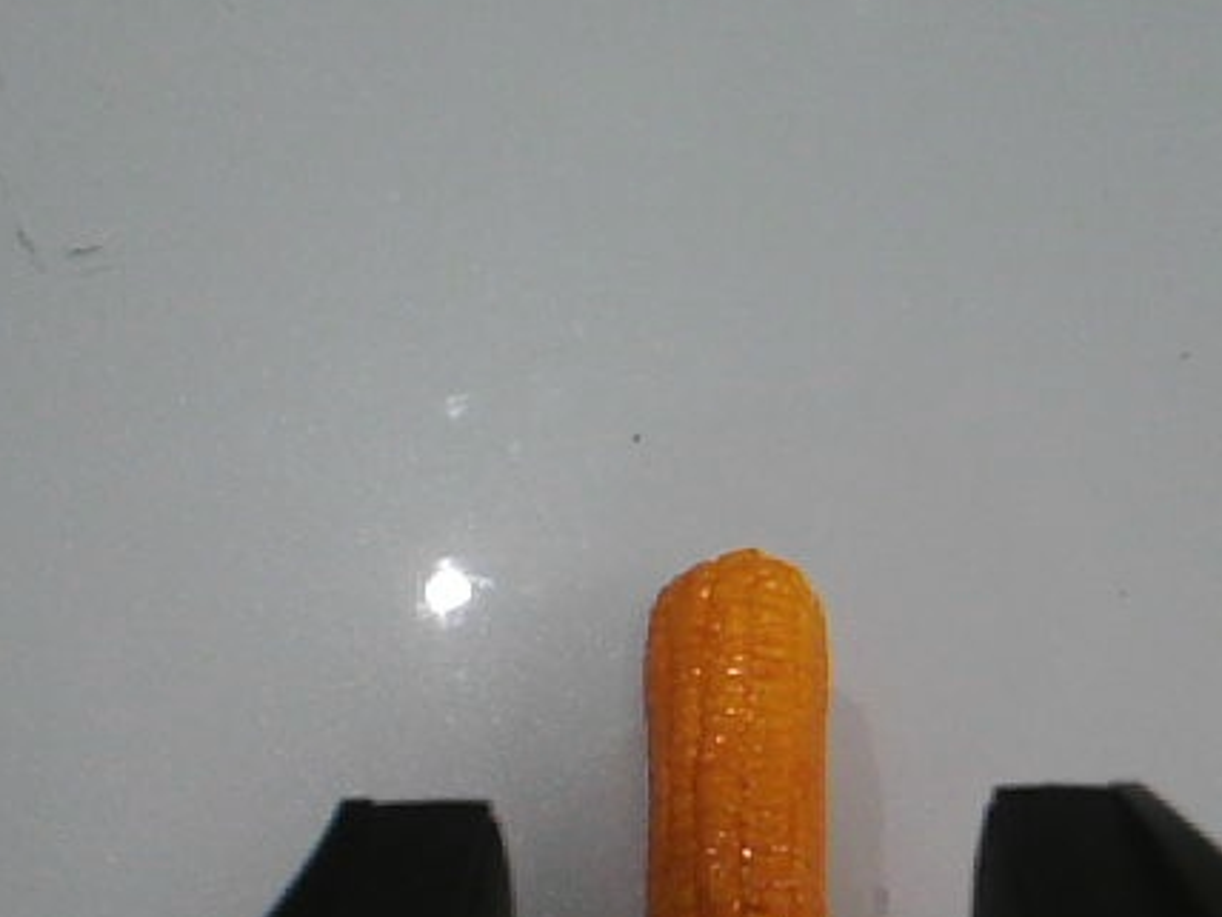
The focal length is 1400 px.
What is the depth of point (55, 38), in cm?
52.1
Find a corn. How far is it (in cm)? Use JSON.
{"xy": [735, 669], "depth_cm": 31.9}
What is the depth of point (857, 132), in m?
0.473
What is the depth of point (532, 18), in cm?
51.4
